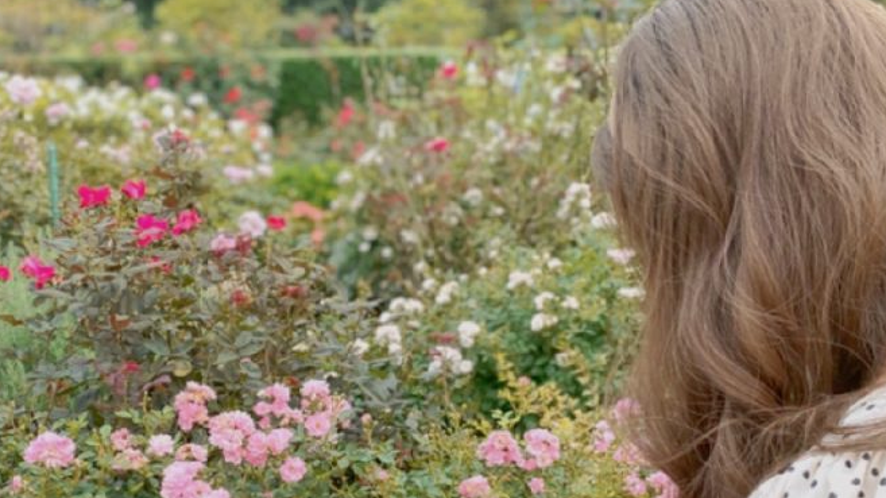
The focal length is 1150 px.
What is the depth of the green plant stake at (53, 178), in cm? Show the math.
Opposite edges: (52, 142), (57, 223)
Real size: about 20.6 cm
Size in pixels = sqrt((57 - 52)^2 + (223 - 142)^2) = 81 px
Distance = focal length * real size / size in pixels = 1150 * 20.6 / 81 = 292.5 cm
